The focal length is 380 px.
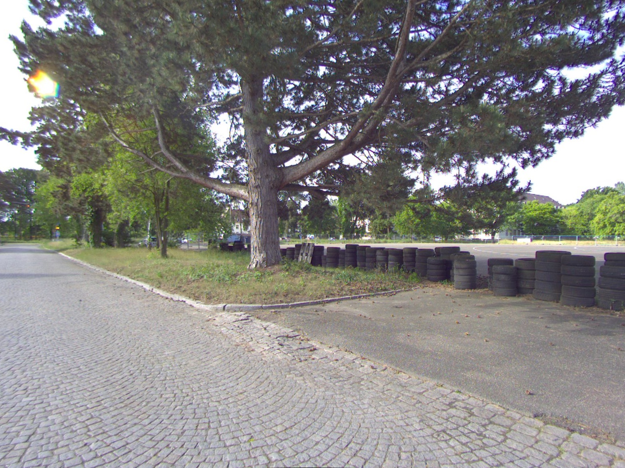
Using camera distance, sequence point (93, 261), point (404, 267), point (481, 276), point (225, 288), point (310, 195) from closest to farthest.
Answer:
1. point (225, 288)
2. point (481, 276)
3. point (404, 267)
4. point (310, 195)
5. point (93, 261)

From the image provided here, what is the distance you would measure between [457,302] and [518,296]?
197 centimetres

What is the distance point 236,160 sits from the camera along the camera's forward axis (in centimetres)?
1816

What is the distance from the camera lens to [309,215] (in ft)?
64.6

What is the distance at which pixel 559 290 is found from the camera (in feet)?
28.9

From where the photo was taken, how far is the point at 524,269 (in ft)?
32.7

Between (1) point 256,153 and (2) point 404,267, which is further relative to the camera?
(2) point 404,267

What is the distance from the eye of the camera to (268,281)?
9.94 m

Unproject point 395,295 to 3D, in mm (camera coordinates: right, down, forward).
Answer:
(2056, 1472, 9516)

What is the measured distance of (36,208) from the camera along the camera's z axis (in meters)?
43.2

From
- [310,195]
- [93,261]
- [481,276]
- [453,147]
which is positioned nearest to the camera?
[453,147]

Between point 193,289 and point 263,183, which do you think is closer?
point 193,289

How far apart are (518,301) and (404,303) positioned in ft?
8.84

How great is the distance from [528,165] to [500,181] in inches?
88.5

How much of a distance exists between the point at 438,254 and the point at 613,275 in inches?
218

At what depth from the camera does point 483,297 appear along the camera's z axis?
9.18 metres

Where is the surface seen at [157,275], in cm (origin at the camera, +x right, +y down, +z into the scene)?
(-522, 136, 1294)

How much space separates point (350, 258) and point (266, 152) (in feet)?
22.7

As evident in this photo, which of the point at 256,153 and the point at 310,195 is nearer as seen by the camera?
the point at 256,153

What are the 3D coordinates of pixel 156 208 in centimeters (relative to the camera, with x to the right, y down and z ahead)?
(-869, -136, 2146)

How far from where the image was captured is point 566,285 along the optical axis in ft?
28.4

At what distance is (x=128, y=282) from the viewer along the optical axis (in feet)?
41.6

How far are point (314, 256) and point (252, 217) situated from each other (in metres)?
7.65
